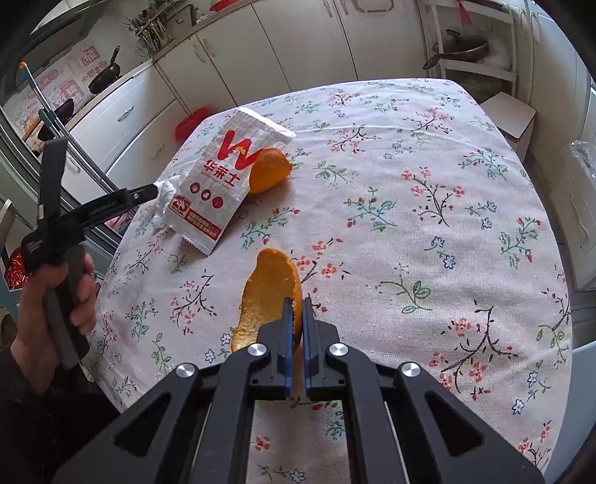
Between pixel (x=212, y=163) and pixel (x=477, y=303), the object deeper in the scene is pixel (x=212, y=163).
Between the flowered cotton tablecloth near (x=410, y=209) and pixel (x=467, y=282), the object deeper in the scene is the flowered cotton tablecloth near (x=410, y=209).
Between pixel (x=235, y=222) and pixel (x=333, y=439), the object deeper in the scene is pixel (x=235, y=222).
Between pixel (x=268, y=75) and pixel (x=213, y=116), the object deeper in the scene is pixel (x=268, y=75).
